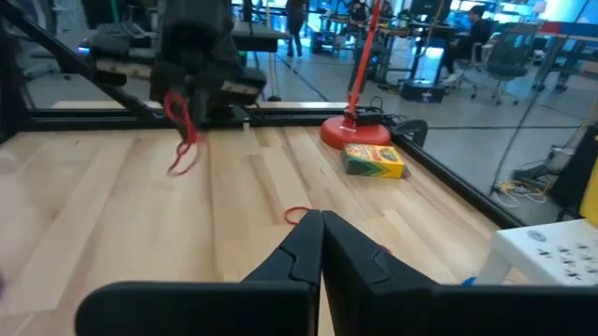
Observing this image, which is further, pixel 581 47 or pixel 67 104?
pixel 581 47

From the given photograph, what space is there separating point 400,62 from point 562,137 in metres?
2.28

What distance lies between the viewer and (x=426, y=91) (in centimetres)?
401.5

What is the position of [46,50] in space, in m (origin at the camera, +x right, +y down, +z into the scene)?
(-0.425, -0.203, 0.508)

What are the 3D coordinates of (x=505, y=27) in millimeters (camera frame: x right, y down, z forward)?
(2746, -1878, 3929)

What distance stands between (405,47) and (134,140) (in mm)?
4780

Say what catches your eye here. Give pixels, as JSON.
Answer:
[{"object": "red band", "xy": [190, 136]}]

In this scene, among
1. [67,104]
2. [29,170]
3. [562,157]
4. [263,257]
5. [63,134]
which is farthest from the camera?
[562,157]

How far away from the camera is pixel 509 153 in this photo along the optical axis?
9.279 ft

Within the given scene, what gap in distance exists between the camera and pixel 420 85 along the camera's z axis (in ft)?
13.22

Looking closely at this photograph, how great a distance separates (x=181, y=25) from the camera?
0.29m

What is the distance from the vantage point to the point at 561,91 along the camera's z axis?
4.62 meters

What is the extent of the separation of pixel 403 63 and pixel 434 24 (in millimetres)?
693

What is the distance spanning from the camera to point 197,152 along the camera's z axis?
0.54 m

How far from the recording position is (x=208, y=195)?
1.417ft

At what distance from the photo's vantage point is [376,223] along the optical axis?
0.41 m

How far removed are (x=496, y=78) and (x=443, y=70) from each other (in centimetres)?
70.5

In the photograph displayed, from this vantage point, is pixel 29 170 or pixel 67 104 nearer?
pixel 29 170
